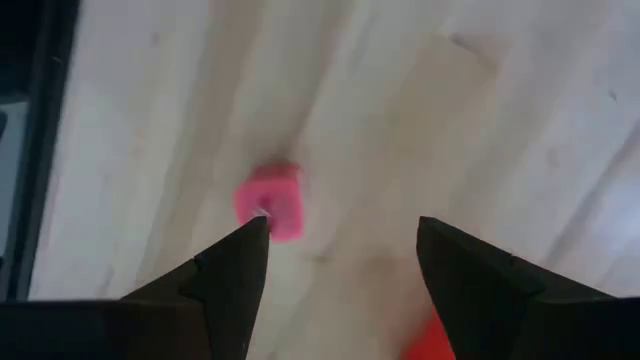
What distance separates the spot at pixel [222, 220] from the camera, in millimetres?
222 mm
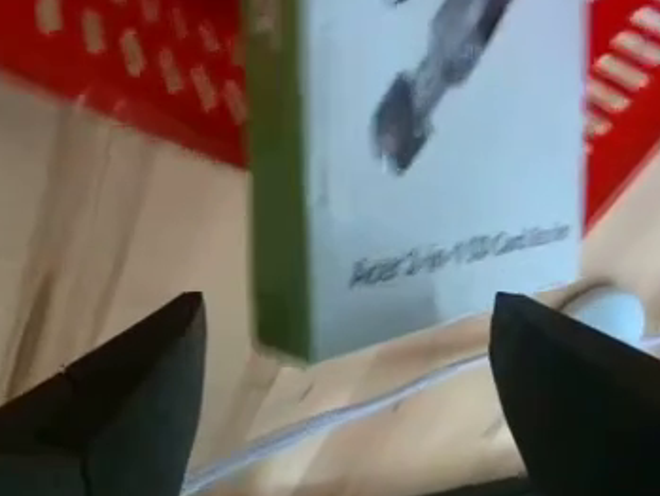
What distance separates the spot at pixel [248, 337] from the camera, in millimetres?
220 mm
